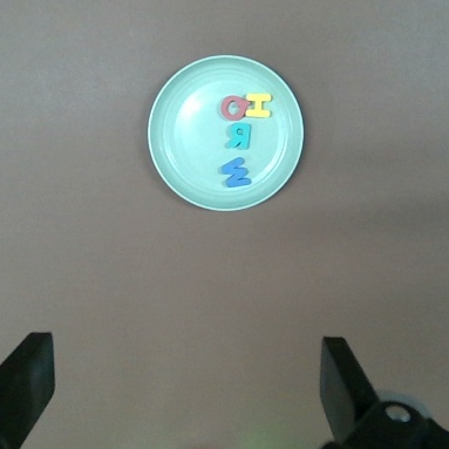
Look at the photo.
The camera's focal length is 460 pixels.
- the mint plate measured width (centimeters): 20.1
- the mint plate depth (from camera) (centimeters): 60.6
